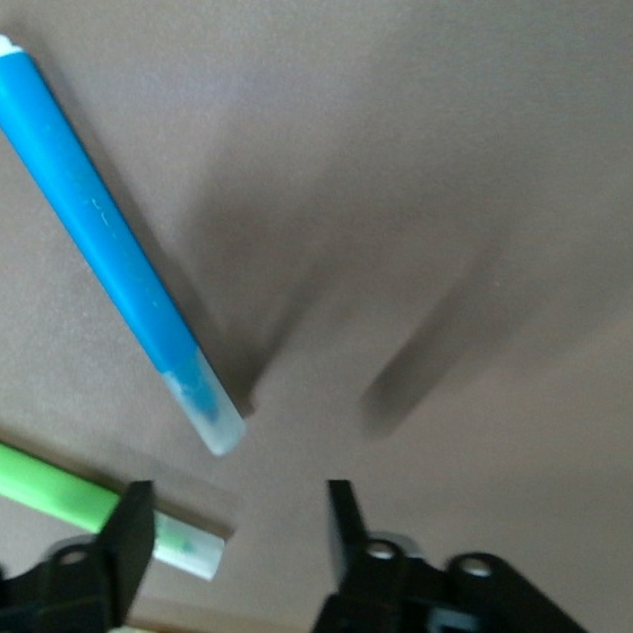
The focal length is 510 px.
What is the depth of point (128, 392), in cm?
17.6
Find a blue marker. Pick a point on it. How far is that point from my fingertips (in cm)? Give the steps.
Where the fingertips would meet: at (239, 504), depth ≈ 16.4 cm
Blue marker: at (1, 71), depth ≈ 12.1 cm
Ahead = object depth - fingertip depth = 12.1 - 16.4 = -4.3 cm
Right of the fingertips ≈ -5.4 cm
Down from the fingertips ≈ -11.9 cm
Total distance = √(ahead² + right² + down²) = √((-4.3)² + (-5.4)² + (-11.9)²) = 13.8 cm
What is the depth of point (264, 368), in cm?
16.9
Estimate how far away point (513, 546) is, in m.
0.199
